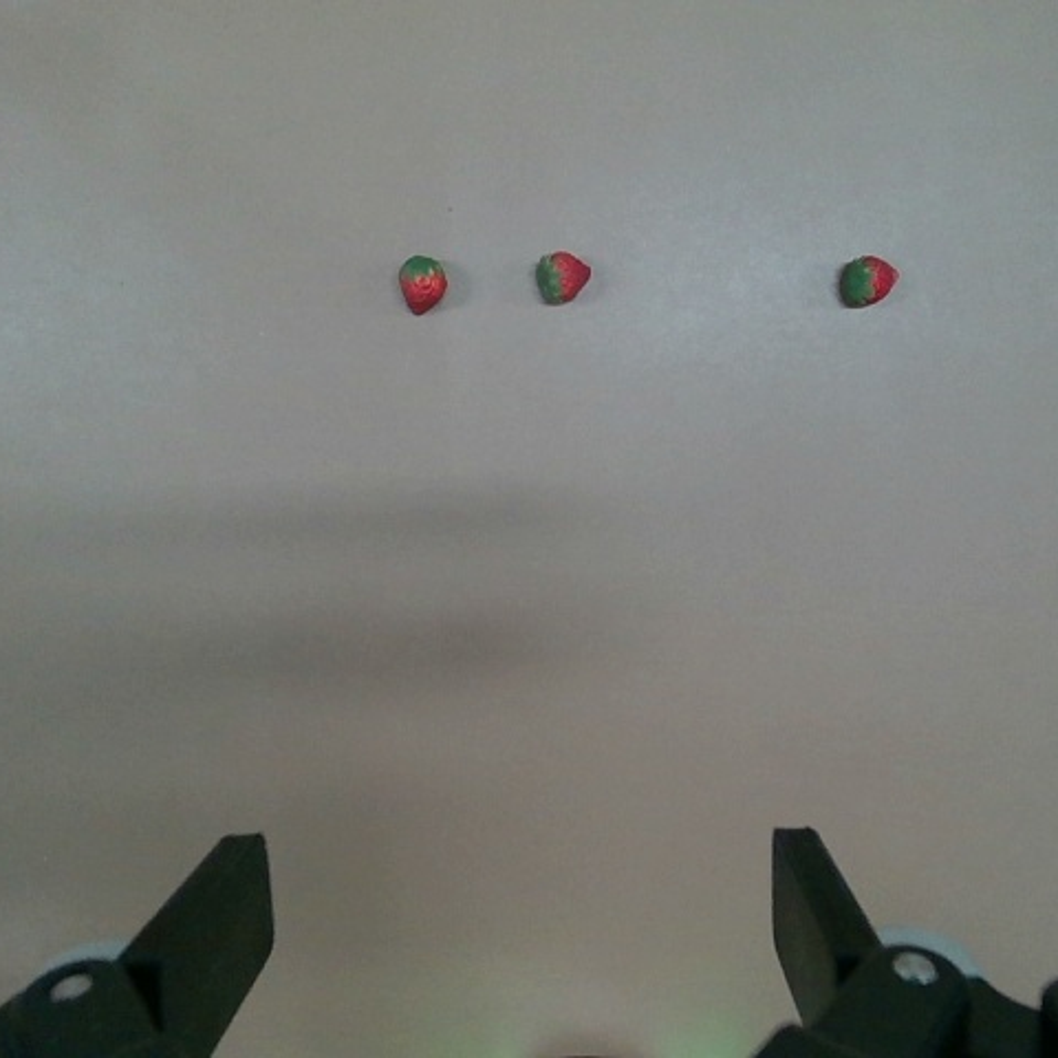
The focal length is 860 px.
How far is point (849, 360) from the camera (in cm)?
59.0
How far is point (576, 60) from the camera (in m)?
0.561
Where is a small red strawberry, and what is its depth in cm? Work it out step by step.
Position in the image: (424, 276)
Endpoints: (423, 256), (423, 311)
Size in pixels = 311 - 256 = 55 px
Actual size ≈ 3.6 cm
Depth = focal length × actual size / size in pixels = 860 × 3.6 / 55 = 56.3 cm
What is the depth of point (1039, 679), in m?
0.626
